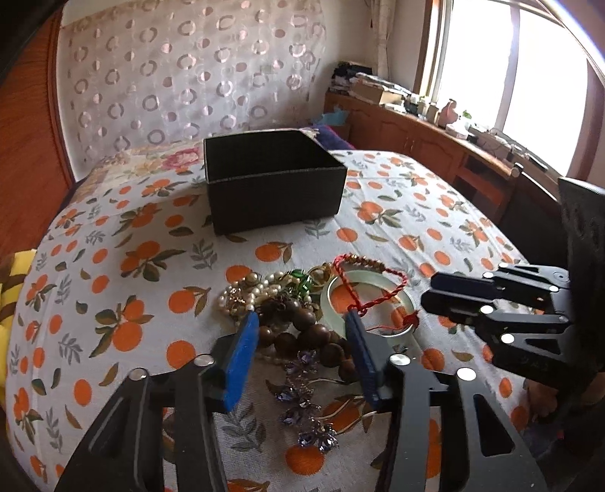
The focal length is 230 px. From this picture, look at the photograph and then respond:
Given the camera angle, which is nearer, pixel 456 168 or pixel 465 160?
pixel 465 160

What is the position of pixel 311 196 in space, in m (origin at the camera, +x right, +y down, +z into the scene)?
(0.009, -0.057, 0.211)

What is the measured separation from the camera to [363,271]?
191 millimetres

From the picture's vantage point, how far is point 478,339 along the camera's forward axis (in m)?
0.149

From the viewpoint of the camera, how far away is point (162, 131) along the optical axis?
1.498 meters

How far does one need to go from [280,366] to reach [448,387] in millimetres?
97

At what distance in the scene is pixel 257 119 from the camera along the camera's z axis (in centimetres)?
181.2

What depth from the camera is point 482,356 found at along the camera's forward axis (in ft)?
0.449

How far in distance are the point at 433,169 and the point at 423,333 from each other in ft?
4.587

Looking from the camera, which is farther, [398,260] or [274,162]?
[274,162]

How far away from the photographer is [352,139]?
69.85 inches

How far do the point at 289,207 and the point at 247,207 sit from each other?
0.040 metres

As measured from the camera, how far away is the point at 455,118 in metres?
1.094

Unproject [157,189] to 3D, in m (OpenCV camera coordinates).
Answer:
(-0.194, -0.091, 0.259)

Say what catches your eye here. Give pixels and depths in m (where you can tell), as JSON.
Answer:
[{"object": "black open box", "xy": [272, 181], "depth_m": 0.184}, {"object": "pearl strand", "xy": [253, 291]}, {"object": "yellow plush", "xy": [11, 272]}]

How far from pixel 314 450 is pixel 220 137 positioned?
0.311 meters

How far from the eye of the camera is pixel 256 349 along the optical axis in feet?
0.444

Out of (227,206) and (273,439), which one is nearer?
(273,439)
